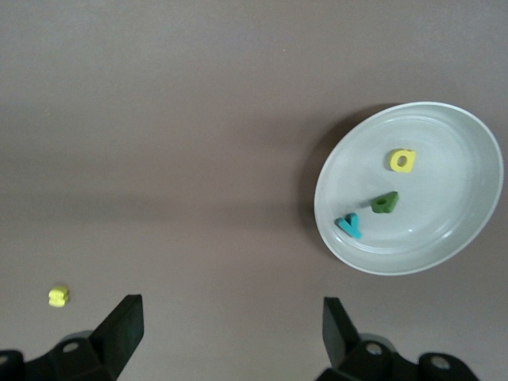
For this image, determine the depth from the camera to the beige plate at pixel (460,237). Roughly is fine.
0.35 m
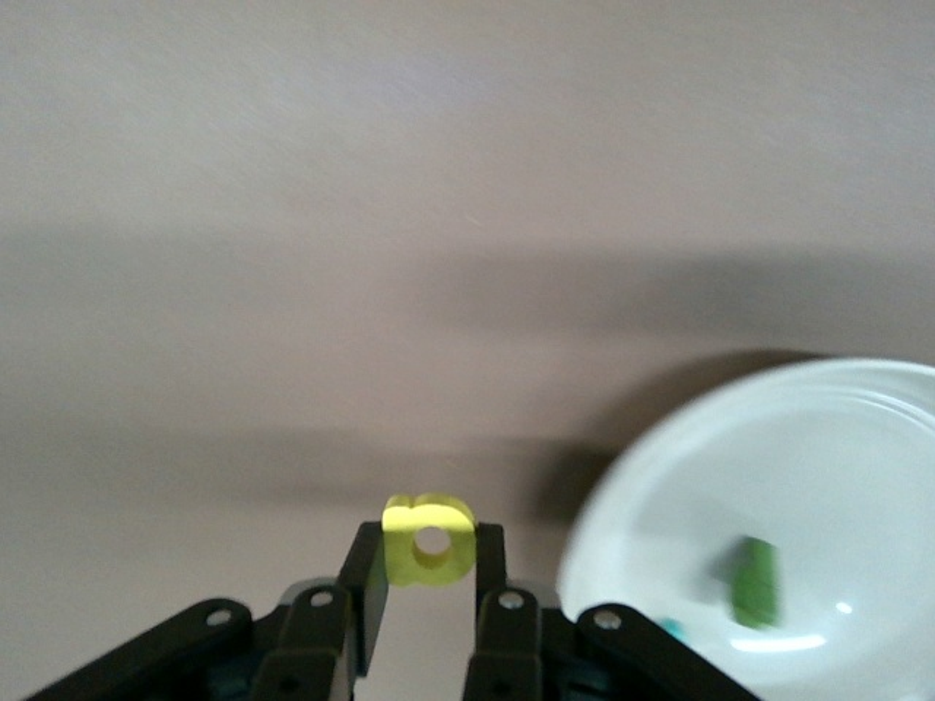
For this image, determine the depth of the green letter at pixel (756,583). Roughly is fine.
0.23 m
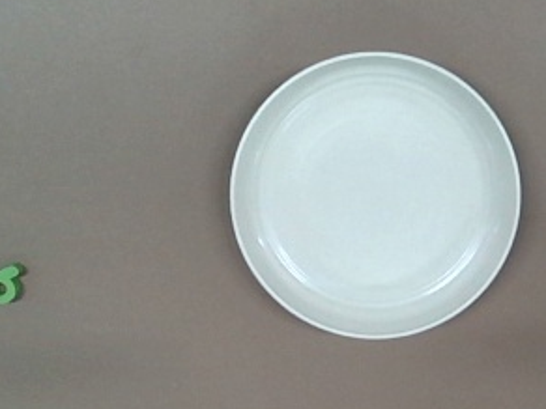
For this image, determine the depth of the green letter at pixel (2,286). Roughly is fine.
0.54 m
